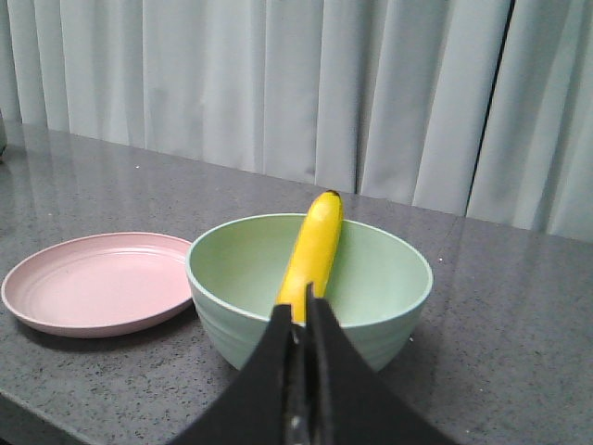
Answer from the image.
i need the depth for the point at (545, 390)
Answer in cm. No need to be exact.
Answer:
39
i need the depth for the point at (233, 416)
Answer in cm. No need to be exact.
Answer:
7
i need the depth for the point at (351, 209)
Answer in cm. No need to be exact.
Answer:
78
i need the depth for the point at (322, 199)
Answer in cm. No need to be exact.
Answer:
44
